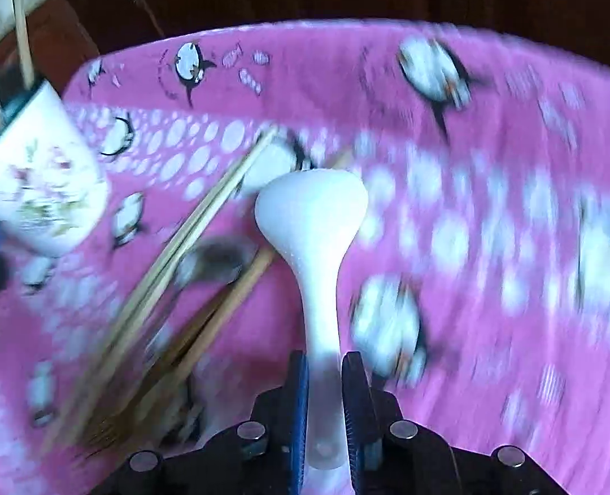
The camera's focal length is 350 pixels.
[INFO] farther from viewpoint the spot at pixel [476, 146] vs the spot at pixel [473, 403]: The spot at pixel [476, 146].
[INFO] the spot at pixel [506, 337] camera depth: 12.4 centimeters.
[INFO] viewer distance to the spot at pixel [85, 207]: 23.3 centimeters.
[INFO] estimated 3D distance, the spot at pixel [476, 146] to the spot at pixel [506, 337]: 9.3 centimeters.
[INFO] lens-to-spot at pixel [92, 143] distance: 30.8 centimeters.
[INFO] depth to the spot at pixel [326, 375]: 12.1 centimeters.
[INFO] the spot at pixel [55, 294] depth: 21.5 centimeters.
